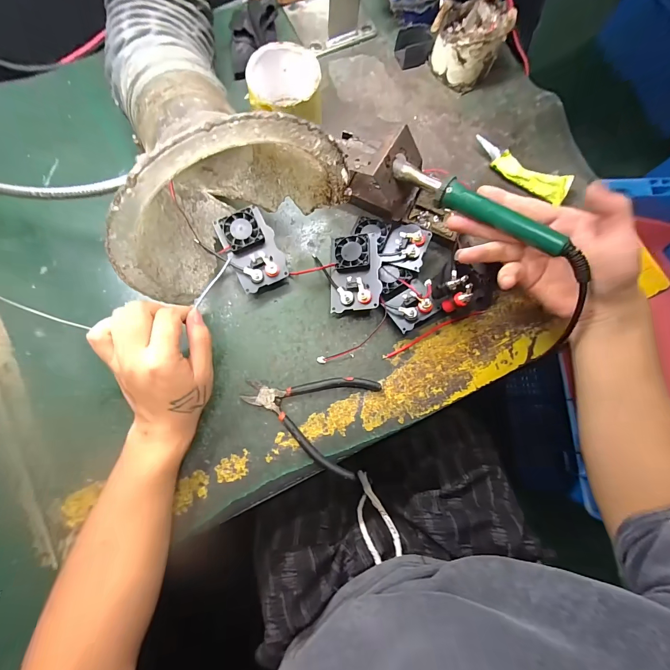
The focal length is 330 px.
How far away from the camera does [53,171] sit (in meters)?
0.40

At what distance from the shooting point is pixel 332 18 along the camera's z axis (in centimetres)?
42.7

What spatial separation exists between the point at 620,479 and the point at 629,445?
0.04 metres

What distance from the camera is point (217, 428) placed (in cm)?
35.7

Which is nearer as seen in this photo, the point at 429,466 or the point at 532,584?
the point at 532,584

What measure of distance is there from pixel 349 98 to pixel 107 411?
1.602ft

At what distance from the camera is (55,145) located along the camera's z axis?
406 millimetres

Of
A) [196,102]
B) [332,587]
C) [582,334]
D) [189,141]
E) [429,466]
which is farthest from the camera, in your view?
[429,466]

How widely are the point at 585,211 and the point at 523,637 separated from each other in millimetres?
368

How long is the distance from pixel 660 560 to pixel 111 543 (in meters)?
0.45

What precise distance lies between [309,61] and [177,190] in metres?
0.21

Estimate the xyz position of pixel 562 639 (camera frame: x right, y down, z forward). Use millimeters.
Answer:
(174, 234, 256)

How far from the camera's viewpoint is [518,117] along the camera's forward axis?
439mm

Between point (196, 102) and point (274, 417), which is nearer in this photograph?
point (196, 102)

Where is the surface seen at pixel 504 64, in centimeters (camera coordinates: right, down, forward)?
(23.4, -37.1, 46.6)

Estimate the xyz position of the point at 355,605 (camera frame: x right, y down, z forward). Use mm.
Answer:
(21, 281, 341)

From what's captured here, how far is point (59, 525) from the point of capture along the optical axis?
330mm

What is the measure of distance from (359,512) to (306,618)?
0.429 ft

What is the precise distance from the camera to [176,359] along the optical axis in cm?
28.4

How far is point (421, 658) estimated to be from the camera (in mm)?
282

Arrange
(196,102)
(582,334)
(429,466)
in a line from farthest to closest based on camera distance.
(429,466) > (582,334) > (196,102)

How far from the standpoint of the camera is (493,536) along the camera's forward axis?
415 mm

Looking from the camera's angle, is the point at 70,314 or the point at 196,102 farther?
the point at 70,314
